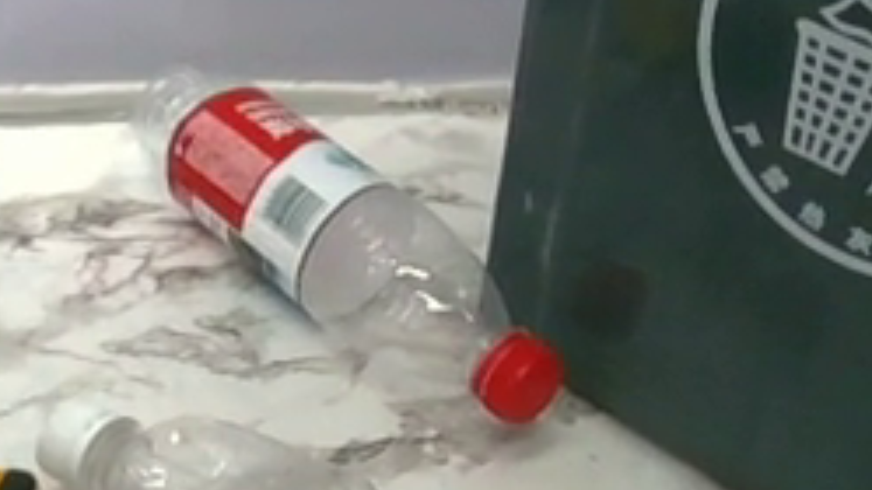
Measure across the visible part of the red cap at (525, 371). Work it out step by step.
Physical size ≈ 3.3 cm
Edge pixels: (489, 408), (551, 346)
Apparent size = √((551 - 489)² + (408 - 346)²) = 88 px
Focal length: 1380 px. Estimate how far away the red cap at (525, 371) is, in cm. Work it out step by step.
Depth = focal length · physical size / apparent size = 1380 · 3.3 / 88 = 51.8 cm
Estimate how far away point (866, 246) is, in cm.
42.9
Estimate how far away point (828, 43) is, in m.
0.402
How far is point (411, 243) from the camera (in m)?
0.544
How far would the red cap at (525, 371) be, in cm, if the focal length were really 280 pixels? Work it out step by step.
Depth = focal length · physical size / apparent size = 280 · 3.3 / 88 = 10.5 cm
